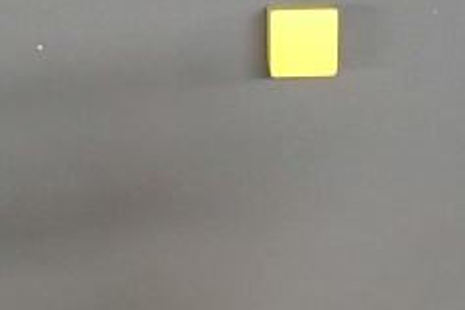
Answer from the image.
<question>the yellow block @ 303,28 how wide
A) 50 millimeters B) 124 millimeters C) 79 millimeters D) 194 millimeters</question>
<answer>A</answer>
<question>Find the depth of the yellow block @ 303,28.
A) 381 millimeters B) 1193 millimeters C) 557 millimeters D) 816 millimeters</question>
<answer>C</answer>
